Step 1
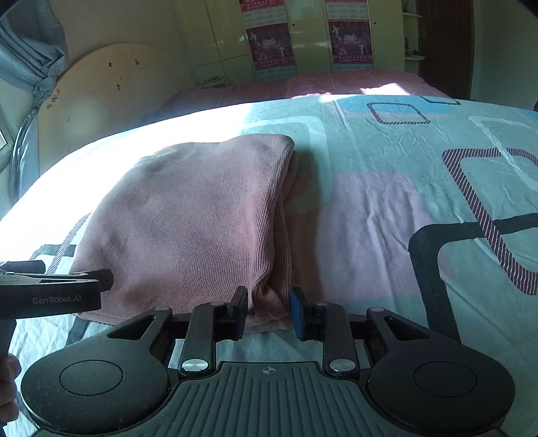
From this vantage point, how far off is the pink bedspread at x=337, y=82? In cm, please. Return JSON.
{"result_cm": 133.0}
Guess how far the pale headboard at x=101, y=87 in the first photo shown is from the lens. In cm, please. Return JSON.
{"result_cm": 98.4}
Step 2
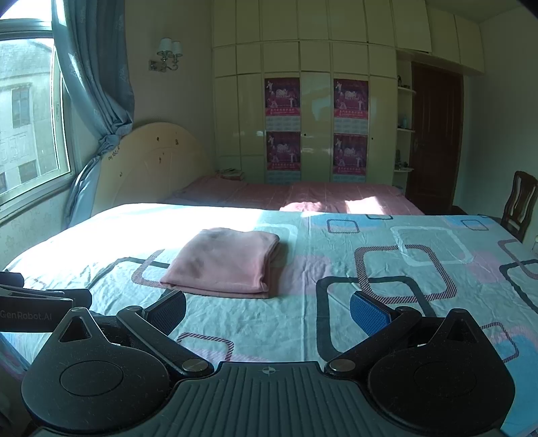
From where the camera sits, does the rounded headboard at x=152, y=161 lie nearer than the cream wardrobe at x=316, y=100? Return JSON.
{"result": true}
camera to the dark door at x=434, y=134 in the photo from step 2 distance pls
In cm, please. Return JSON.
{"result_cm": 270.1}
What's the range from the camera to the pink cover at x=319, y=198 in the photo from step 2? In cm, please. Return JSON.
{"result_cm": 181.1}
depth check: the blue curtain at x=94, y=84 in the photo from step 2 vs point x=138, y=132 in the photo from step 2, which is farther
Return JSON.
{"result": "point x=138, y=132 in the photo from step 2"}
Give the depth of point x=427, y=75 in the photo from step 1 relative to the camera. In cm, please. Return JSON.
{"result_cm": 208.3}
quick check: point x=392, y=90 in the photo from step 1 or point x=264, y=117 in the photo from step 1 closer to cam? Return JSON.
{"result": "point x=264, y=117 in the photo from step 1"}
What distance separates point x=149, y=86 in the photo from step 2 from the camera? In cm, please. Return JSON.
{"result_cm": 149.4}
